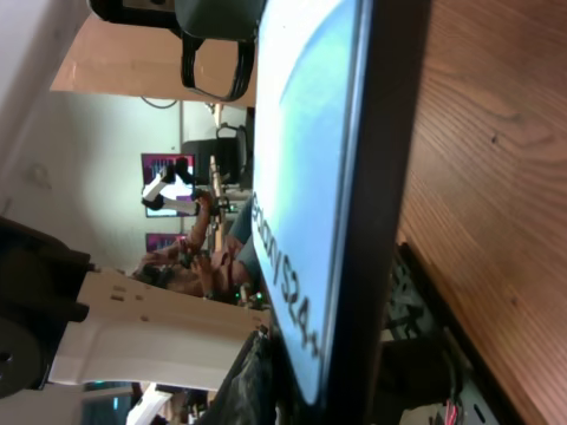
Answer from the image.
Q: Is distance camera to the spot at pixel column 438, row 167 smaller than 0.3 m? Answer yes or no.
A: No.
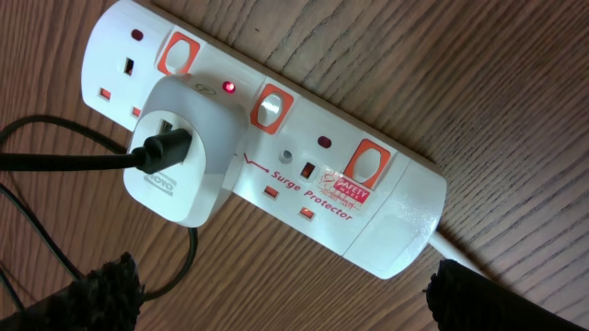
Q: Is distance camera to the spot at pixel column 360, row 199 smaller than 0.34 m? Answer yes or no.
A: Yes.
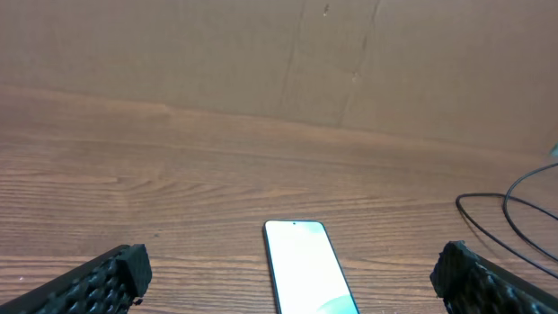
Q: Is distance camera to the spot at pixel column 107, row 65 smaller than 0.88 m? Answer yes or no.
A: Yes.
